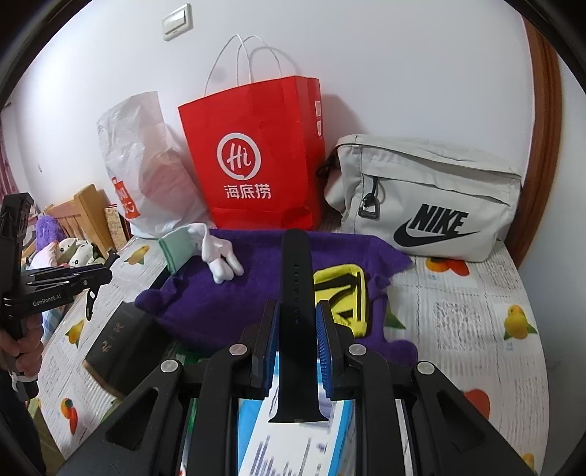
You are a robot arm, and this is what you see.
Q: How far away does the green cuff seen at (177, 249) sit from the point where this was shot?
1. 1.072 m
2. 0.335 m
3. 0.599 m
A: 2
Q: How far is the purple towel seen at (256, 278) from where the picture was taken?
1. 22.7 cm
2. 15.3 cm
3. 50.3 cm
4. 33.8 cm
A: 4
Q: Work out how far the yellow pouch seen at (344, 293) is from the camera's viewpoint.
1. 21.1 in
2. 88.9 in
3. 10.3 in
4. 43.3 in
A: 3
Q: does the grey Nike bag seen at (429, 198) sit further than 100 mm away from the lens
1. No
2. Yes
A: 2
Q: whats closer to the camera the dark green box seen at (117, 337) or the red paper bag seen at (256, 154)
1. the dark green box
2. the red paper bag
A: 1
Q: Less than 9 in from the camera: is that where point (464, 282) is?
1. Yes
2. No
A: 2
